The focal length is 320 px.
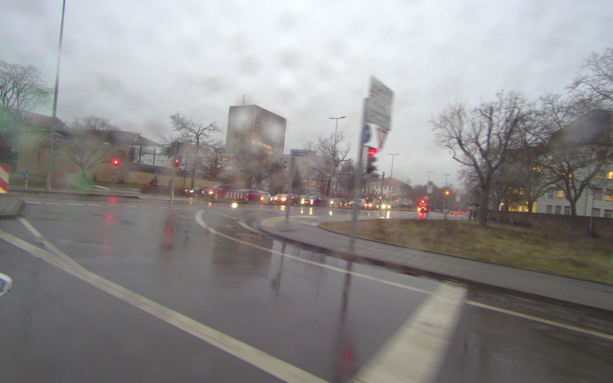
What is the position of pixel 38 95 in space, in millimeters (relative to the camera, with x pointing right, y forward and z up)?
(-7517, 8786, 2800)

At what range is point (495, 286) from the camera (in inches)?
282

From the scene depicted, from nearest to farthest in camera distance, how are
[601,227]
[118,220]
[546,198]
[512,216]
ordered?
[118,220] → [601,227] → [512,216] → [546,198]

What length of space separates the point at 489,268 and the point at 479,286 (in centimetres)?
189

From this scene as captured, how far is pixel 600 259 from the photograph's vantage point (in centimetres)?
1142

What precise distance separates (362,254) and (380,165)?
9.37ft

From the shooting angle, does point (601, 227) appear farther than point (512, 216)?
No

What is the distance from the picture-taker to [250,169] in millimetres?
73138

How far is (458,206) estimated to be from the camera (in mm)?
41942

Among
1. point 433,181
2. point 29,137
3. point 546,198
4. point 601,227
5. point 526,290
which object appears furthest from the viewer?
point 546,198

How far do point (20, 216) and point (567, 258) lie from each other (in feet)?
55.0

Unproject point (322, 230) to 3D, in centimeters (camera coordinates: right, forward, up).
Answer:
(61, 1341, -127)

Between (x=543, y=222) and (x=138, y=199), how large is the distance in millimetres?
49378

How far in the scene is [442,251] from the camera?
35.2 feet

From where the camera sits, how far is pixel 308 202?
1760 inches

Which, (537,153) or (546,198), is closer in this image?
(537,153)

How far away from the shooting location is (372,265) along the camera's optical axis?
27.9 feet

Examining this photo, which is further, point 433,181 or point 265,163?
point 265,163

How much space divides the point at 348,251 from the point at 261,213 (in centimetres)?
984

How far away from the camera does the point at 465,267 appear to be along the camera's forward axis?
8.83 meters

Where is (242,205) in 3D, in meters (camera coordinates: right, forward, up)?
(-6.36, 30.52, -0.52)

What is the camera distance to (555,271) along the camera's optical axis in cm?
903

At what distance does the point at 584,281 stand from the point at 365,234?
6760 mm
